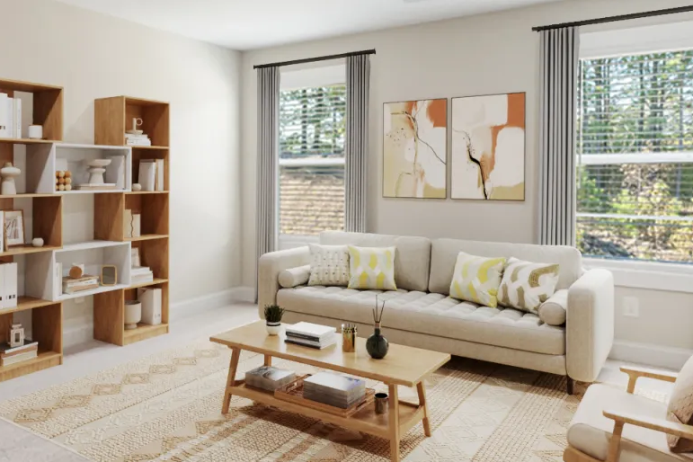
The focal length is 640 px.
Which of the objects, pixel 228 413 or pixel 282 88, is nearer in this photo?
pixel 228 413

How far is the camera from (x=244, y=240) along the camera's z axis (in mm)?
6703

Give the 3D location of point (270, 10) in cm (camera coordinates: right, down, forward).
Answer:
(-61, -176, 501)

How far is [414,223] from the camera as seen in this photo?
229 inches

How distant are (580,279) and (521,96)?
1.55 meters

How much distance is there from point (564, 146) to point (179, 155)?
3185 millimetres

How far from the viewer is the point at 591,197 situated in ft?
17.2

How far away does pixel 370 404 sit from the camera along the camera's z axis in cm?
341

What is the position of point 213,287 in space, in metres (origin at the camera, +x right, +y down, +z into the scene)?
(-1.35, 0.56, 6.35)

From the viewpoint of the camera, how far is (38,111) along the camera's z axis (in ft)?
14.2

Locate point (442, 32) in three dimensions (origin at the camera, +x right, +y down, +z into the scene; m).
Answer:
(0.77, -1.68, 5.58)

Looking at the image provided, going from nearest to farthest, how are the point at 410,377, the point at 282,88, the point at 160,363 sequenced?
the point at 410,377 < the point at 160,363 < the point at 282,88

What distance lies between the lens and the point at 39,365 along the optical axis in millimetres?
4109

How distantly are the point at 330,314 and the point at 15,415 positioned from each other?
2.33 metres

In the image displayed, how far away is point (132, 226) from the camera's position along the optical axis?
5.13 meters

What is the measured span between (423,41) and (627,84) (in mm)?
1572

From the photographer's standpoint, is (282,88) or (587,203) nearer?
(587,203)

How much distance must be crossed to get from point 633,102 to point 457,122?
1236mm

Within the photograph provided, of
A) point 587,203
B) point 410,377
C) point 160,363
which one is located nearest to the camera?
point 410,377

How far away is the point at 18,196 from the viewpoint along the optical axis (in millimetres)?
3929

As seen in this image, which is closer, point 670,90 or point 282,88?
point 670,90

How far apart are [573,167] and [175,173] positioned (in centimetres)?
326

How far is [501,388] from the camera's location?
435cm
